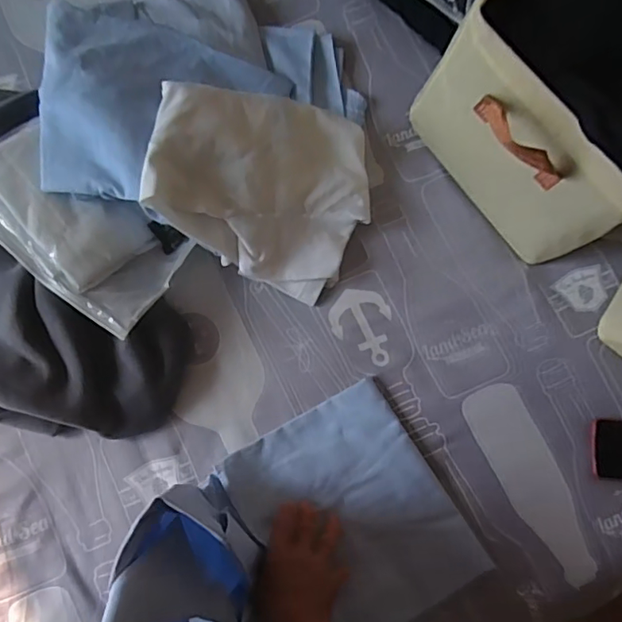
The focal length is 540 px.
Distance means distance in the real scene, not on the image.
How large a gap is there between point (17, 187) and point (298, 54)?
409mm

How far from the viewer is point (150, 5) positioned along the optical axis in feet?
2.546

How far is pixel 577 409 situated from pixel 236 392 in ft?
1.439

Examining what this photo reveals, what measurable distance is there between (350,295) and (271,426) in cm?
20.2

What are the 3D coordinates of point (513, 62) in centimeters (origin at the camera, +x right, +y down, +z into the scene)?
(19.7, -24.0, 61.2)

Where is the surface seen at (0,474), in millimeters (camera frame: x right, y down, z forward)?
(-385, 203, 607)

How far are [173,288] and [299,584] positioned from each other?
1.298ft

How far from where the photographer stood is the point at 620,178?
0.600m

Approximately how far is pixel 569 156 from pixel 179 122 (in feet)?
1.371

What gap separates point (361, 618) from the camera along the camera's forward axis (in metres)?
0.593

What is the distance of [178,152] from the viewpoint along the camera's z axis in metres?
0.632

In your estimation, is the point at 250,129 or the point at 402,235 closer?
the point at 250,129

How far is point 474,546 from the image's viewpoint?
64.5 centimetres

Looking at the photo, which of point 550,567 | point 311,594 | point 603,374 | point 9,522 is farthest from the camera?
point 603,374

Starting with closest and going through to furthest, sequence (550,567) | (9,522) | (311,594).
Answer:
1. (311,594)
2. (9,522)
3. (550,567)

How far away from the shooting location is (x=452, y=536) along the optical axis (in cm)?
64.8

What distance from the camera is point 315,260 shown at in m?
0.713

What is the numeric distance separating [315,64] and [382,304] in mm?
343

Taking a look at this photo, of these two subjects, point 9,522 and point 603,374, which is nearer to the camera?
point 9,522

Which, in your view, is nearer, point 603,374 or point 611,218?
point 611,218

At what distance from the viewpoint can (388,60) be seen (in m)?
0.827

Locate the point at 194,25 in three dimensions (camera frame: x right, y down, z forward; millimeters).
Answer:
(-159, -363, 757)

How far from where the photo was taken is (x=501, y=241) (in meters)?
0.768
